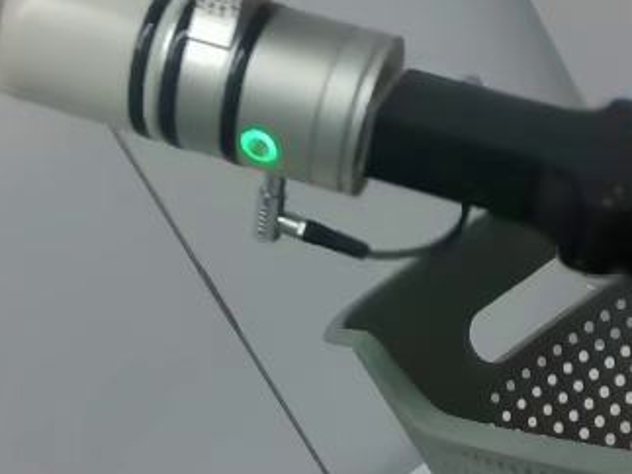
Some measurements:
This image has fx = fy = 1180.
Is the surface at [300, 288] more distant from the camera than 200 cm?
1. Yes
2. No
2.
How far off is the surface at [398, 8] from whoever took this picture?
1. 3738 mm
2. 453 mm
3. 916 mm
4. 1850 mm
3.
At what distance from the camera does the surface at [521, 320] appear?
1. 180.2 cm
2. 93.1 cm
2.
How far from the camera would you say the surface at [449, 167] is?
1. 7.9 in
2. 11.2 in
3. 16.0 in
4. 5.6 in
3.
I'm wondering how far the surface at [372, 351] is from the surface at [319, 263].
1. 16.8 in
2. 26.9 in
1.
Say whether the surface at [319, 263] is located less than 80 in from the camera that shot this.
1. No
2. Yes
2.
